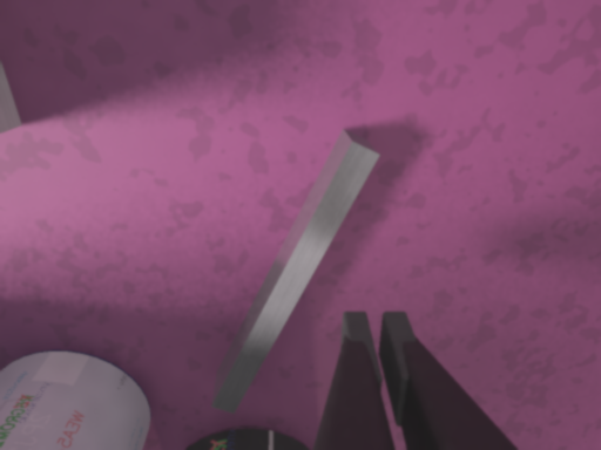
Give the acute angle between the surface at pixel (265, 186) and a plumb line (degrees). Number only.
90

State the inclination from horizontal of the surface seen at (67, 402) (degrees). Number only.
90

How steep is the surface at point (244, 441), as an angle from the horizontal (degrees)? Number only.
90

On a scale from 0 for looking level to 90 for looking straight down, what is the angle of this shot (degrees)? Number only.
66

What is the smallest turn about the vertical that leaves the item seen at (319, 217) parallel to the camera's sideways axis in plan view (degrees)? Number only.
64

